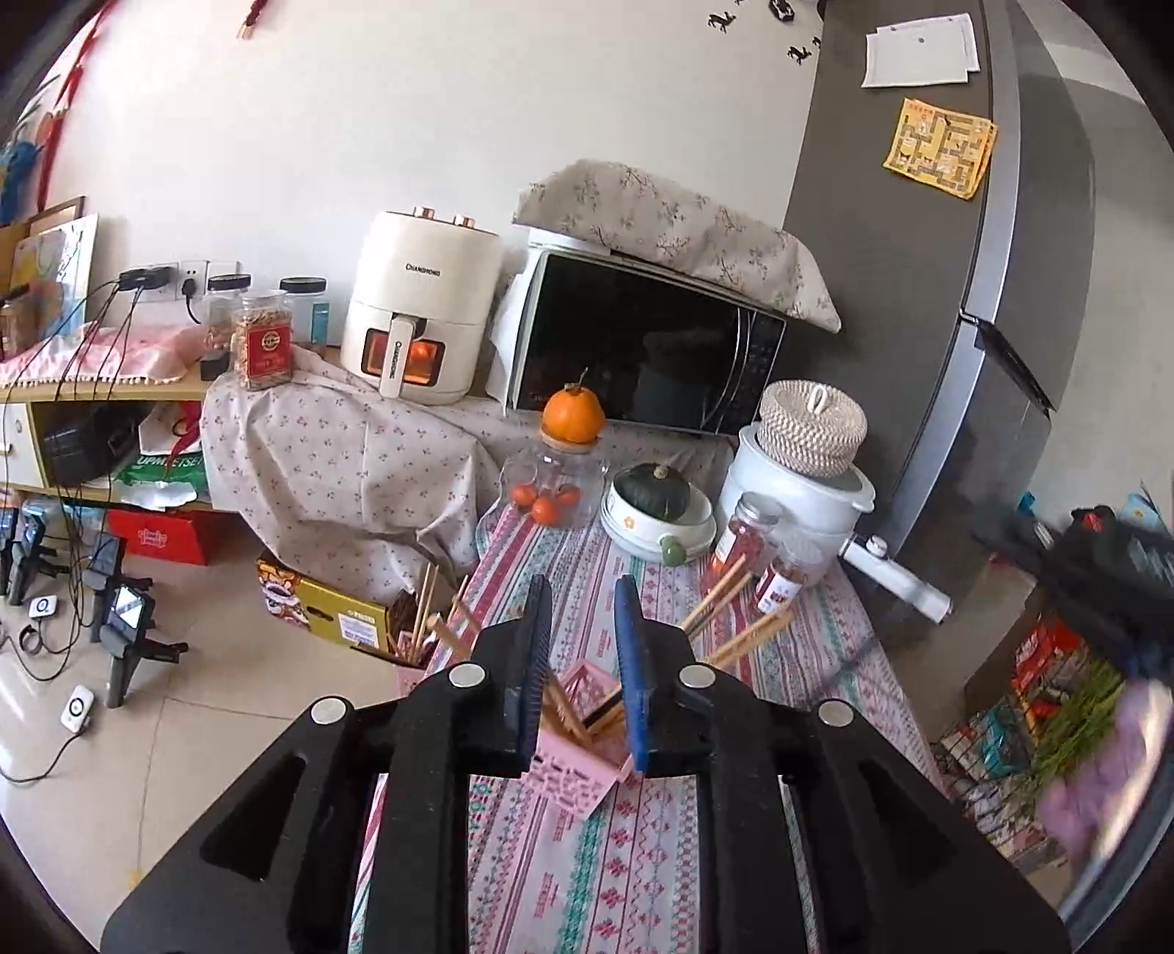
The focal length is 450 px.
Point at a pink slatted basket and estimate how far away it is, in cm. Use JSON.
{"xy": [569, 776], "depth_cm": 27.2}
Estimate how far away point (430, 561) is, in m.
0.757
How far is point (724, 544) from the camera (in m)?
0.565
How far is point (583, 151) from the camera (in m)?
0.768
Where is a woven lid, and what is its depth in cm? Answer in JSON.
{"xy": [813, 428], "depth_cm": 53.7}
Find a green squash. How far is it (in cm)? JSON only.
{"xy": [658, 492], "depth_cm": 62.0}
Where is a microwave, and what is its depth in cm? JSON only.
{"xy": [670, 349], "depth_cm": 70.7}
